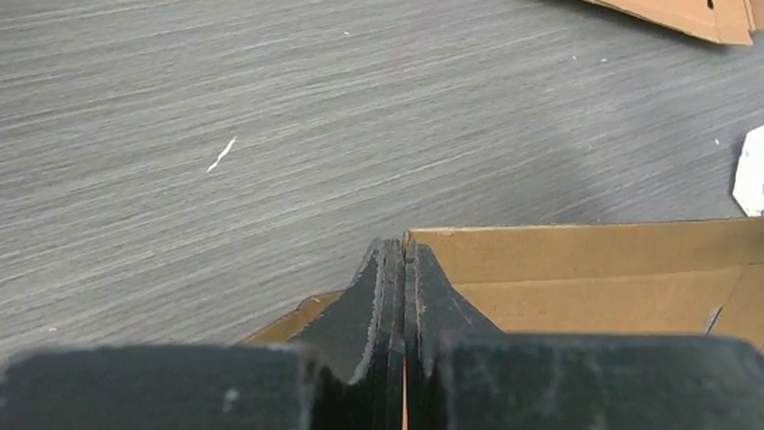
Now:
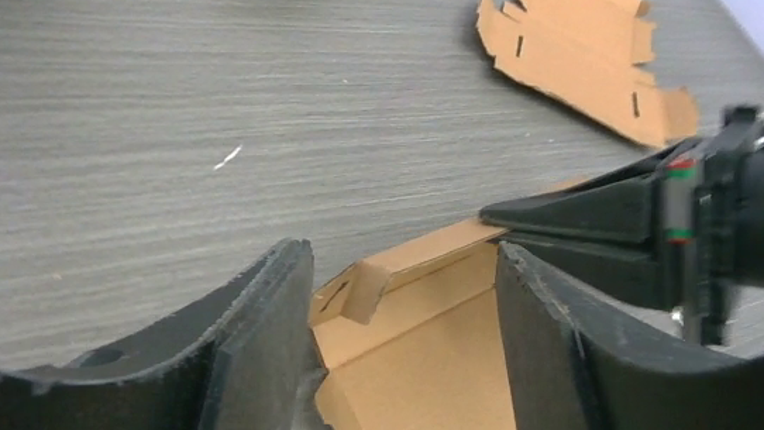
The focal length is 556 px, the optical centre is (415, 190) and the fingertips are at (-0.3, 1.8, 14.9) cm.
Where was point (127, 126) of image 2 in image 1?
[105, 138]
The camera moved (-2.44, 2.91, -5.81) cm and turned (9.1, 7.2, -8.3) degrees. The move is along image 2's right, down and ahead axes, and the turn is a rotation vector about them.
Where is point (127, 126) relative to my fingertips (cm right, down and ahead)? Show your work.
Same point in image 1: (105, 138)
Lens distortion: small
Corrected for the turn = (105, 138) rotated by (-9.1, -7.2, 8.3) degrees = (15, 173)
Parallax in x = 15 - 127 = -112 px
Pixels from centre = 15 - 415 = -400 px
Depth = (focal length × move right - pixels from centre × move ahead) / parallax = (556 × (-2.44) - (-400) × (-5.81)) / (-112) = (-1356.64 - 2324) / (-112) = -3680.64 / (-112) = 32.9 cm
Right of the camera ≈ -17.2 cm
Down from the camera ≈ -3.8 cm
From the fingertips = (right, down, depth) - fingertips = (-17.2, -3.8, 32.9) - (-0.3, 1.8, 14.9) = (-16.9, -5.6, 18.0) cm
Between the fingers? no
